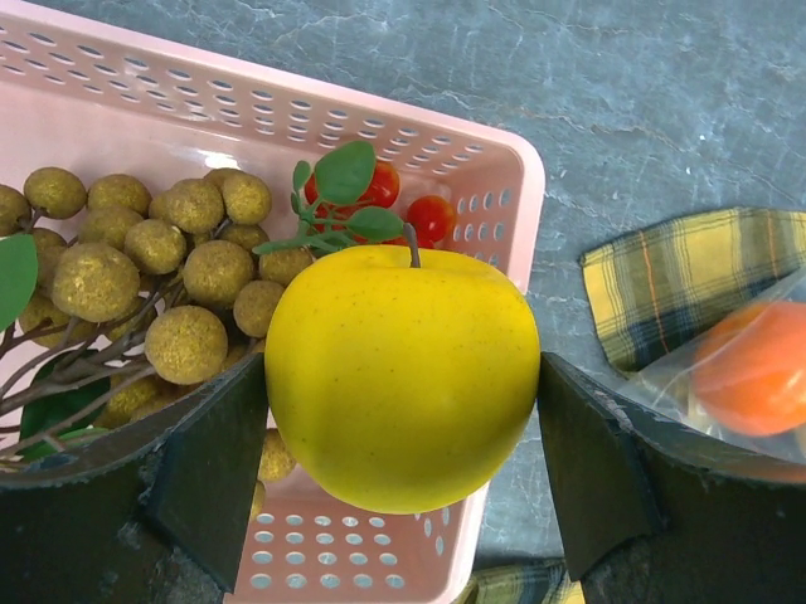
If the wrist camera were aimed at the orange fruit at (748, 374), which way should it pan to aim at the yellow fruit at (401, 368), right or left?

left

To touch the orange fruit at (748, 374) and then the yellow fruit at (401, 368), should the gripper travel to the left or right?

left

